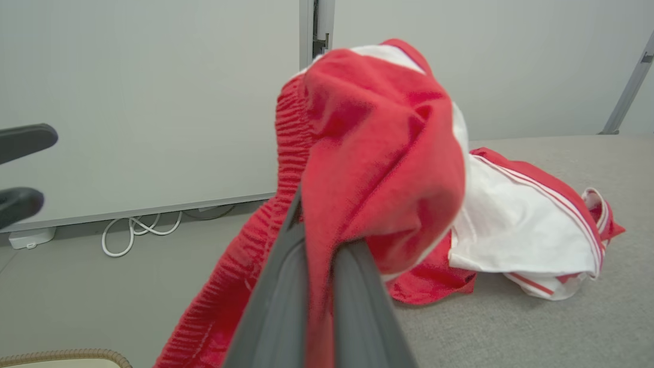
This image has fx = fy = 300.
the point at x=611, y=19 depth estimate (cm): 78
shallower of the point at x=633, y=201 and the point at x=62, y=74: point at x=633, y=201
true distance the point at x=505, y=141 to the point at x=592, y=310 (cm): 38
